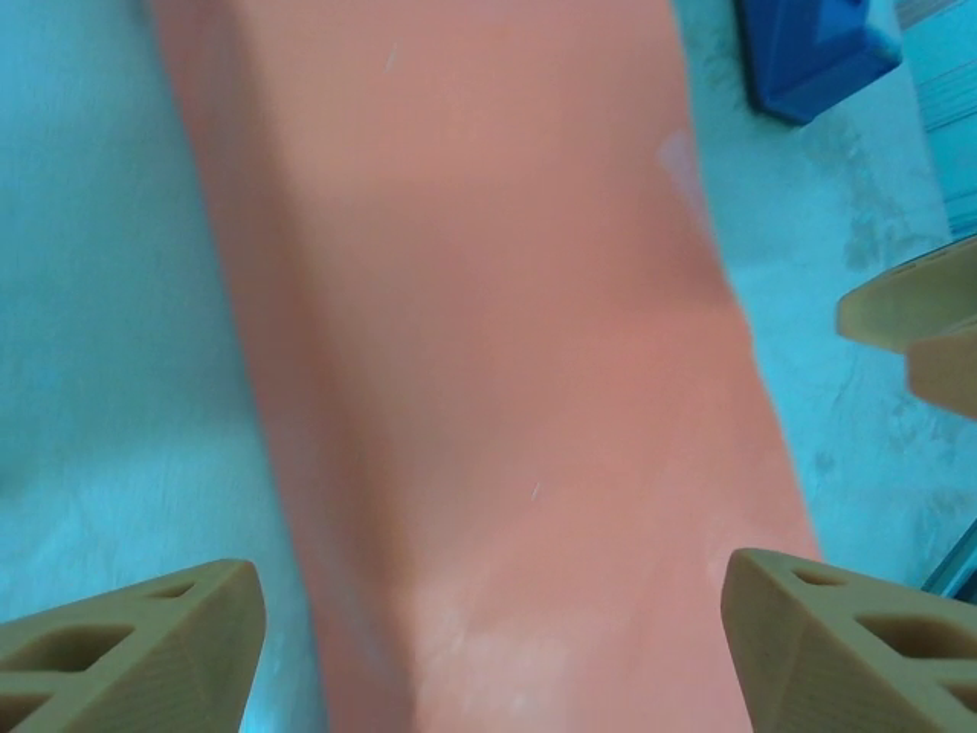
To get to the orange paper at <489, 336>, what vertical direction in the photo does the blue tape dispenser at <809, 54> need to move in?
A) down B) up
A) down

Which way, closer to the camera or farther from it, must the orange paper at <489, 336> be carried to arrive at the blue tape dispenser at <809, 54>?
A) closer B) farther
B) farther

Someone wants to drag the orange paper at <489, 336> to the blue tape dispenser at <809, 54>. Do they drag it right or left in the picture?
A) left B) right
B) right

